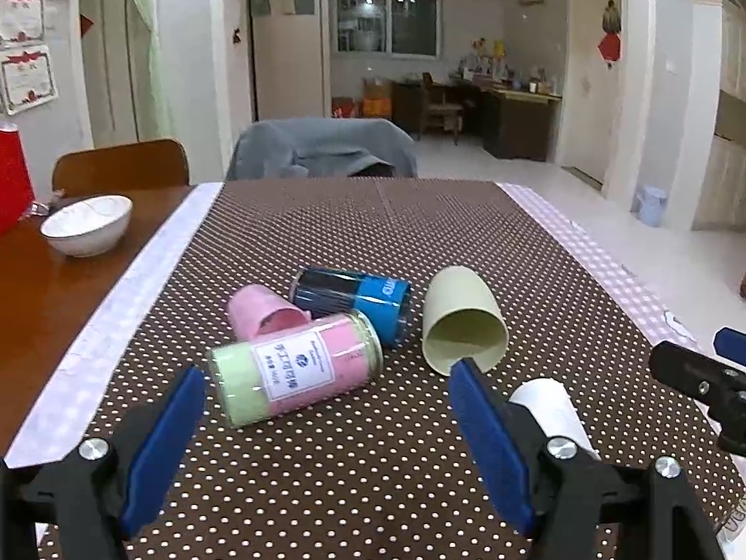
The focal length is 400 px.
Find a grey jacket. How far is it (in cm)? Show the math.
Position in the image: (321, 147)
Edges: (232, 150), (415, 146)
Apparent size = sqrt((415 - 232)**2 + (150 - 146)**2) = 183 px
Real size ~ 50.2 cm
Depth = focal length * real size / apparent size = 400 * 50.2 / 183 = 109.7 cm
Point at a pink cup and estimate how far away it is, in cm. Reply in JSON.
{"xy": [261, 312], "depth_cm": 35.9}
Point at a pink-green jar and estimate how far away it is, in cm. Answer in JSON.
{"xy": [295, 370], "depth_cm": 29.5}
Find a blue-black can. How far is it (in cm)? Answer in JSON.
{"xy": [354, 295], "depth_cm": 37.5}
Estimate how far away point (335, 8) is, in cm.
422.8
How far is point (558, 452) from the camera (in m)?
0.069
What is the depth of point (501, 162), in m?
3.600
